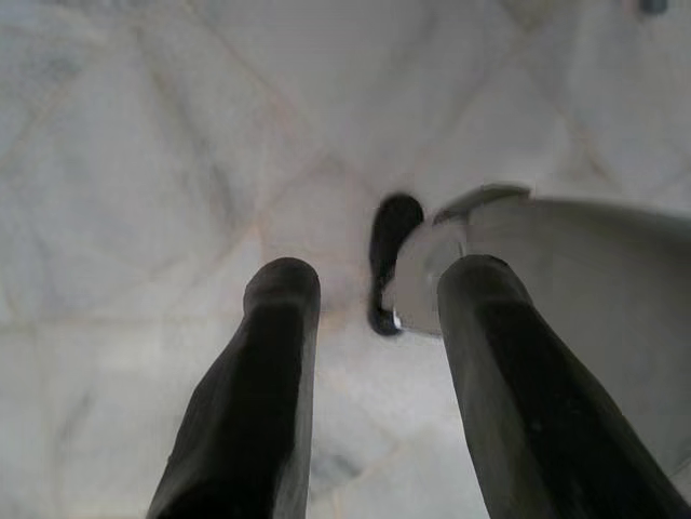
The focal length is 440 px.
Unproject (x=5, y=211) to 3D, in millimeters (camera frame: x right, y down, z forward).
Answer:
(-475, -65, 606)

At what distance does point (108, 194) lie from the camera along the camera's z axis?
59.9 cm

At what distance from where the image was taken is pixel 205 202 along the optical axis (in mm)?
597

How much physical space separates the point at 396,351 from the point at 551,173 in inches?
12.41

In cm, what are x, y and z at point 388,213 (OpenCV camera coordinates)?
(5.0, -5.9, 58.6)

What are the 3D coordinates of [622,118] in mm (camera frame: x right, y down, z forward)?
(355, -183, 575)

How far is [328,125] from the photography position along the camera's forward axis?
1.900 ft

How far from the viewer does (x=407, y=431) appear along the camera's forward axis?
61.9 centimetres

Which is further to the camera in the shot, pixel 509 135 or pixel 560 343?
pixel 509 135

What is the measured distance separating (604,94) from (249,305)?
2.088 ft

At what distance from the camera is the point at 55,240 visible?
60.7 centimetres

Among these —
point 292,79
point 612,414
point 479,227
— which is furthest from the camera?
point 292,79

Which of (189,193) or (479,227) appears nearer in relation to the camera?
(479,227)

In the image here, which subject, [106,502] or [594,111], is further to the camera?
[106,502]

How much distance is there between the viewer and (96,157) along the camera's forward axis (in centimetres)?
59.3

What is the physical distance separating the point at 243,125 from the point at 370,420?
1.434ft

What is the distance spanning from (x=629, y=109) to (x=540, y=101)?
0.118m

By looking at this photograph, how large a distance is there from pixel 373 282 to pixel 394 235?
0.234ft

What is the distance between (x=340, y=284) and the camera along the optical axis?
1.976 ft

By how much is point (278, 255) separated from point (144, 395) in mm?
279

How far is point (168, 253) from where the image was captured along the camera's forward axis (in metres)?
0.605

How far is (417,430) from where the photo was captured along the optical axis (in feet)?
2.031

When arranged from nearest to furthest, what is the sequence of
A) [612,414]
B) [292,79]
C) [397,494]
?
[612,414] < [292,79] < [397,494]
